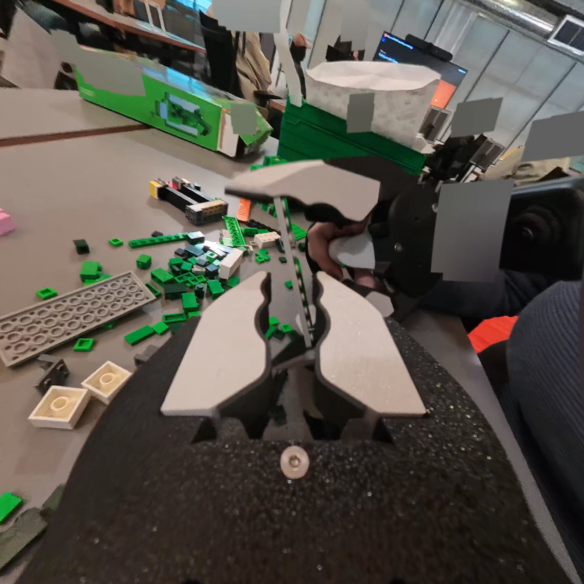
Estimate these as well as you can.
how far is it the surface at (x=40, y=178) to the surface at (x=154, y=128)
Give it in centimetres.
29.6 cm
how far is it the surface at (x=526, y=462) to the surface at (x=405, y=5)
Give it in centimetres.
697.3 cm
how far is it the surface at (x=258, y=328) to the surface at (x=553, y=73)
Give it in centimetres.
724.1 cm
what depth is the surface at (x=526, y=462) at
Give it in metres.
0.192 m
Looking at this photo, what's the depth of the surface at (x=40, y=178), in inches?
10.1 in
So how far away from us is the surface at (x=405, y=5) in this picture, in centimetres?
438.5 cm
